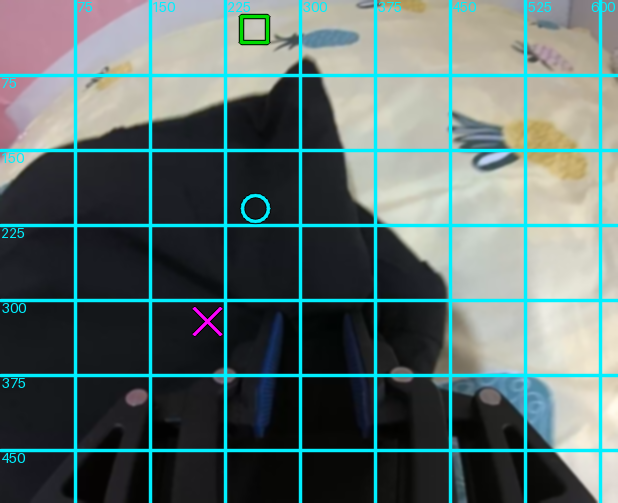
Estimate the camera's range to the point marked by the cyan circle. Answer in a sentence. Its depth is about 0.146 metres.
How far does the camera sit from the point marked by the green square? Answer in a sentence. I'd estimate 0.486 metres.
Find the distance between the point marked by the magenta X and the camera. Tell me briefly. 0.131 metres.
